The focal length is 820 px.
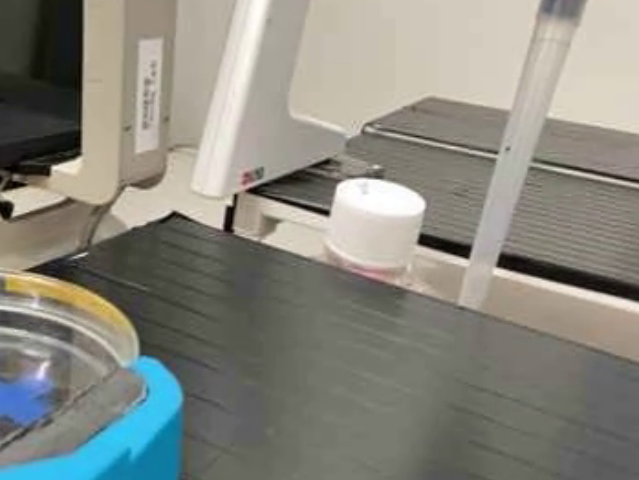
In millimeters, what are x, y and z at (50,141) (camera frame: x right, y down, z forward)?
(-130, -47, 396)

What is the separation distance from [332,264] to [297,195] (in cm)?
9.7

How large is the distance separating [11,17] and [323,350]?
2.788 ft

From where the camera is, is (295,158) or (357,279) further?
(295,158)

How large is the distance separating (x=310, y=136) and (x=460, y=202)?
0.092m

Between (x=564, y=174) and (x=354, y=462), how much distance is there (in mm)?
429

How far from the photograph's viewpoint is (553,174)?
587mm

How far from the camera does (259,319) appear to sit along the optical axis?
28.0cm

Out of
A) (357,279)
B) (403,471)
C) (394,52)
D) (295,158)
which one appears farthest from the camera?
(394,52)

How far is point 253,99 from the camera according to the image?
0.392 meters

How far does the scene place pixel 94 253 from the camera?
31.7 centimetres

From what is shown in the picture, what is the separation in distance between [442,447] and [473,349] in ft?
0.225

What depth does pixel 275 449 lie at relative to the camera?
207mm

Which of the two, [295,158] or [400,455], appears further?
[295,158]

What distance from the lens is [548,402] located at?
25.6cm

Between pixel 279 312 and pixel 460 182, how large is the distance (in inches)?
10.38

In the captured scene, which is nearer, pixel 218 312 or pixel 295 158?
pixel 218 312

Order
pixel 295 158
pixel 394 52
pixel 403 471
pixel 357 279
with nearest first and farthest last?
pixel 403 471 < pixel 357 279 < pixel 295 158 < pixel 394 52

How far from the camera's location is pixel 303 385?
0.241 meters

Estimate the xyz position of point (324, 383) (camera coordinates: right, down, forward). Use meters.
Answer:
(0.002, 0.043, 0.245)

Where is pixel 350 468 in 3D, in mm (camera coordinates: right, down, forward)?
(8, 57, 205)

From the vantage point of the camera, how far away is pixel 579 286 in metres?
0.377

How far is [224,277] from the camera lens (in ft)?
1.017
